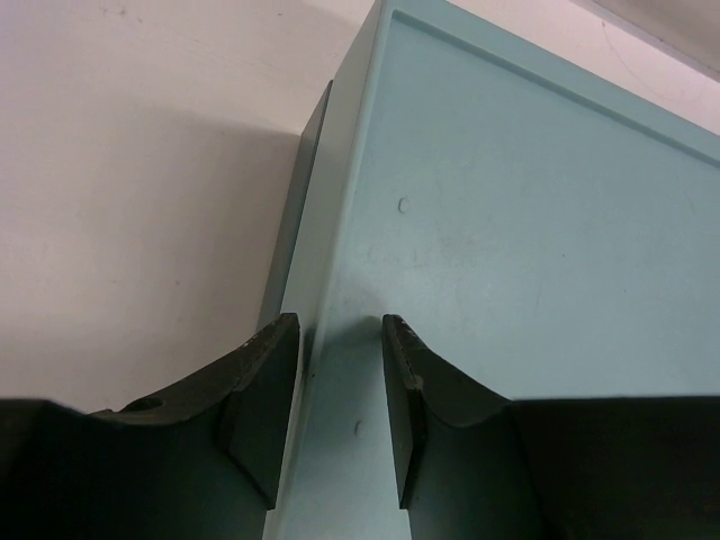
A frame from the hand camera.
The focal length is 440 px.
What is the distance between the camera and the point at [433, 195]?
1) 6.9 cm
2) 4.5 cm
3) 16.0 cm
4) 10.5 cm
3
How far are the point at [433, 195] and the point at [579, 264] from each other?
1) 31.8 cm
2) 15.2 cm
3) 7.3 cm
3
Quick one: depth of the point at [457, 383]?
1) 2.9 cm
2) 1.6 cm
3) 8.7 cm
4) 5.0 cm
3
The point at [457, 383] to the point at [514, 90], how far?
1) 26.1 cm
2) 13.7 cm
2
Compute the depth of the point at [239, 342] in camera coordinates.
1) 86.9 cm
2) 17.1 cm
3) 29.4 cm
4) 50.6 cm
3
